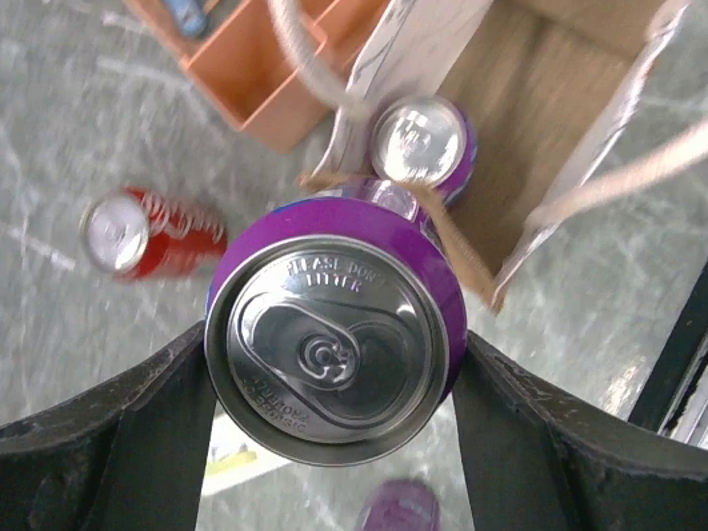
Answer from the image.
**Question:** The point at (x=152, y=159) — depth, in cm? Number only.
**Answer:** 46.5

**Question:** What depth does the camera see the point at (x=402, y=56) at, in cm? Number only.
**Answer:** 31.7

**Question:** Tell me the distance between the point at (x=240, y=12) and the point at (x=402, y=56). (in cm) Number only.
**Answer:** 12.2

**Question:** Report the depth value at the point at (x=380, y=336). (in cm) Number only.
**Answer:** 11.4

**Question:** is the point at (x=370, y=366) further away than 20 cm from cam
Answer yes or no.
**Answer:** No

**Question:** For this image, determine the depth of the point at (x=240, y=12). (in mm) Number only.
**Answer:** 355

